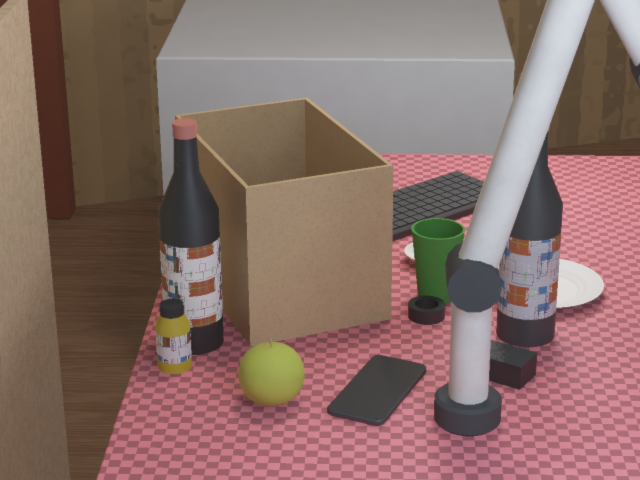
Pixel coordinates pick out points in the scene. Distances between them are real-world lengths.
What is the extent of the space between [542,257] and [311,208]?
0.30m

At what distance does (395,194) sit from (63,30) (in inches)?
80.55

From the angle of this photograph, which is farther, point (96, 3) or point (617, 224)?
point (96, 3)

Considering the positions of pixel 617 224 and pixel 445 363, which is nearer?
pixel 445 363

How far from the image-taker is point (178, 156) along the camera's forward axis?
1775 millimetres

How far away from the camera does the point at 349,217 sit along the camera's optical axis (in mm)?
1862

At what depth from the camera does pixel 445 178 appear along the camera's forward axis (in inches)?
93.40

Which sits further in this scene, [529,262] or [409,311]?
[409,311]

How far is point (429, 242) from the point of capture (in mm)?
1941

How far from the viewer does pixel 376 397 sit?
5.710ft

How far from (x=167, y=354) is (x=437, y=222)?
435 mm

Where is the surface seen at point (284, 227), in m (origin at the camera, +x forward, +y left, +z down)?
(1.831, 0.045, -0.016)

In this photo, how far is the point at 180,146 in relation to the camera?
1769 millimetres

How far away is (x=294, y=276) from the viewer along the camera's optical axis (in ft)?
6.12

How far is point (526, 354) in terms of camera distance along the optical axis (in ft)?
5.87

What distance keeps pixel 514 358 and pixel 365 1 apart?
1.76 meters

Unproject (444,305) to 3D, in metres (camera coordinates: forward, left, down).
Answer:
(1.941, -0.166, 0.087)

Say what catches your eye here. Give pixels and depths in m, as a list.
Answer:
- bottle [173,338]: 1.792 m
- cup [434,253]: 1.947 m
